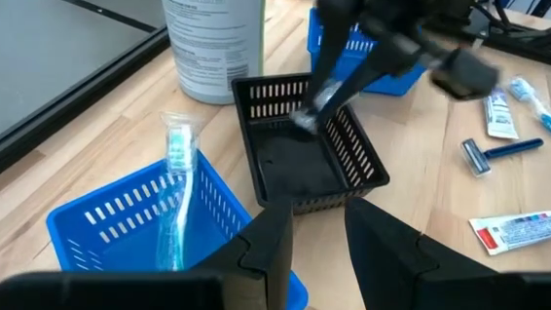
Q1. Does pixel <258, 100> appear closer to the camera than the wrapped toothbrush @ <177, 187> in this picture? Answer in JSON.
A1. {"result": false}

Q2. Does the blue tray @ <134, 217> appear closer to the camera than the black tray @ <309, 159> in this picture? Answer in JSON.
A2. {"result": true}

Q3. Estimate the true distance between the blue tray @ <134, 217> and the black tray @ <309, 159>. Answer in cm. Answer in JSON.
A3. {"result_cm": 17.3}

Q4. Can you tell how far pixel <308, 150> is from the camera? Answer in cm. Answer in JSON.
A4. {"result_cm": 34.0}

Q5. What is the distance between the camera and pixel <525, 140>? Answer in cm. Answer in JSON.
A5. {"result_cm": 36.3}

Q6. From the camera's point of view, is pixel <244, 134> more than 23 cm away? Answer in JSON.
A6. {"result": true}

